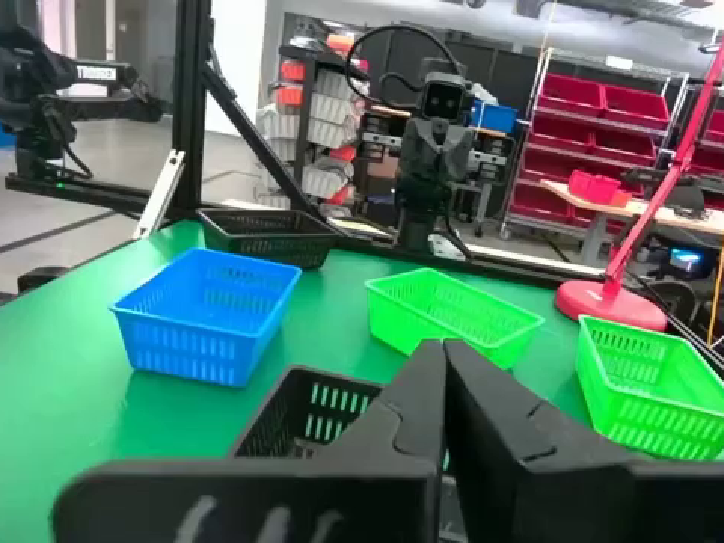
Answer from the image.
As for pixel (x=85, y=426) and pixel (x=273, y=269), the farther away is pixel (x=273, y=269).
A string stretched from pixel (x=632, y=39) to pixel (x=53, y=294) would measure 477 cm.
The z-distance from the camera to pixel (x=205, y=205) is 82 cm.
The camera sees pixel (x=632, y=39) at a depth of 399 cm.
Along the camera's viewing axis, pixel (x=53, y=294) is 48 cm out.
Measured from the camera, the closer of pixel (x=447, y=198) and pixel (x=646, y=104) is pixel (x=447, y=198).
